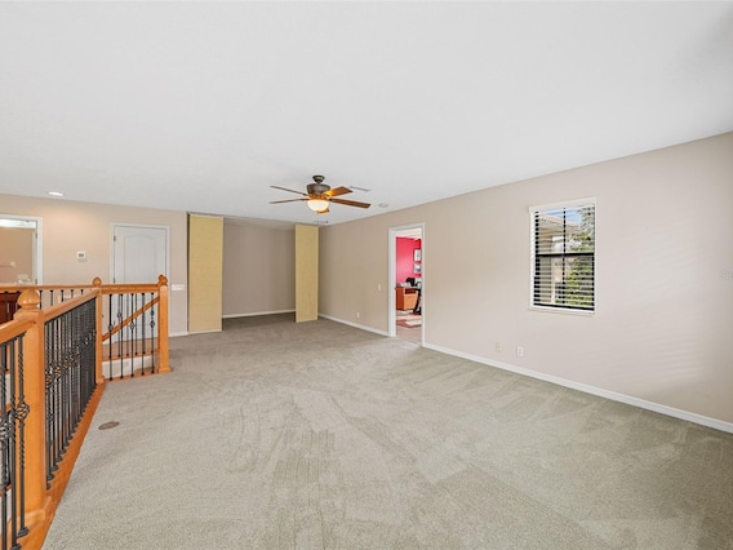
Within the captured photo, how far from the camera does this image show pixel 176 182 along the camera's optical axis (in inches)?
162

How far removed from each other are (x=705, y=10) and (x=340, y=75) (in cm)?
177

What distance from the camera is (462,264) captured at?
15.9ft

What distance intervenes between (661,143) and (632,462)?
9.04 ft

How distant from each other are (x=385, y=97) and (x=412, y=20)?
0.66 m

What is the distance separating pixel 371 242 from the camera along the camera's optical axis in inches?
266

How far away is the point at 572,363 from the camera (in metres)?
3.70

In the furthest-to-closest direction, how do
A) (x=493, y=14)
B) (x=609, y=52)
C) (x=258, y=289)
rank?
(x=258, y=289) → (x=609, y=52) → (x=493, y=14)

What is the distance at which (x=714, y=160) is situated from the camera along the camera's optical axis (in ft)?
9.43

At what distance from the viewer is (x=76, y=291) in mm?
5165

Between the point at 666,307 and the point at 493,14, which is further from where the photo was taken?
the point at 666,307

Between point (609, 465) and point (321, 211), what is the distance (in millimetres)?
3558

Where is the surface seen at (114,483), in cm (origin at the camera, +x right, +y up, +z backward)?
(-161, -133, -195)

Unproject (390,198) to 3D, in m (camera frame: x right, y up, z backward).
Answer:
(0.37, 1.22, -5.08)

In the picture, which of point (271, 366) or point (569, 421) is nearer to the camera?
point (569, 421)

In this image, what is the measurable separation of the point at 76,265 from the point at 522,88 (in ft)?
22.4

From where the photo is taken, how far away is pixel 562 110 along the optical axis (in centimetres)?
240

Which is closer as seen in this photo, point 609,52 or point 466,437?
point 609,52

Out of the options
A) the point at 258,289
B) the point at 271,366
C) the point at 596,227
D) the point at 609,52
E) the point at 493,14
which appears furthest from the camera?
the point at 258,289

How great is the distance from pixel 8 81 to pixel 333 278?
21.1ft

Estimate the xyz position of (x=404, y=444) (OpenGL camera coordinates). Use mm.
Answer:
(292, -1327, -2491)

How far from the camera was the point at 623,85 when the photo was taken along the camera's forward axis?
2.10m

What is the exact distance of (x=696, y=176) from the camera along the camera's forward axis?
2.96 metres
